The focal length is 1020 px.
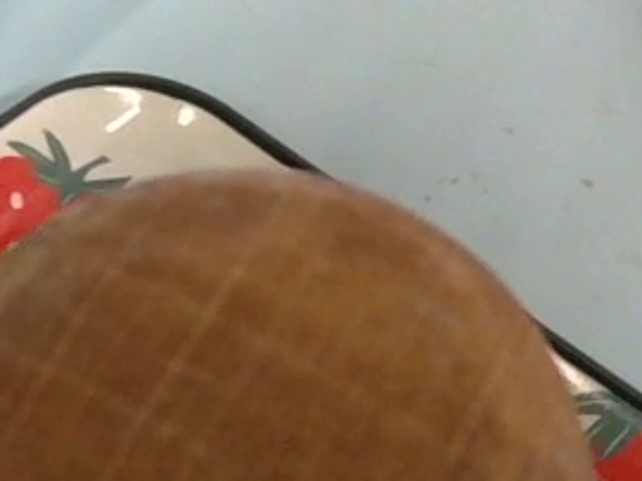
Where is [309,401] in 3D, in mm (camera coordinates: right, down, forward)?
(-1, 10, 62)

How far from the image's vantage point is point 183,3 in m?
0.371

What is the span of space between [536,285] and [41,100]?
168 mm

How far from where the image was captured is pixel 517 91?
404 millimetres

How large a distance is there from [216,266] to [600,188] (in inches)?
13.11

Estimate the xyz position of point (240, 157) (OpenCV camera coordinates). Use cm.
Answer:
(-2.6, -2.6, 32.2)

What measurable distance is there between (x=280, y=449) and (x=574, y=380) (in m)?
0.259

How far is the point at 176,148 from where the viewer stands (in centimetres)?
31.5

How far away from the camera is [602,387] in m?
0.307

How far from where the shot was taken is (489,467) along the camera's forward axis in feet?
0.204

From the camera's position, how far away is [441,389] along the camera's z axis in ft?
0.212

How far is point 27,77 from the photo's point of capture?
12.59 inches

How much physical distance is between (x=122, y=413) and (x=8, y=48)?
0.950ft

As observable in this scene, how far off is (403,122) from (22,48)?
135mm

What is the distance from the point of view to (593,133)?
0.401m

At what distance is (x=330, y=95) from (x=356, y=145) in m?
0.025

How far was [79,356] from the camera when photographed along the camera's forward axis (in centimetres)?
6.3

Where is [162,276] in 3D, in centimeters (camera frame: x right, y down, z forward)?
(-1.1, 0.2, 6.8)
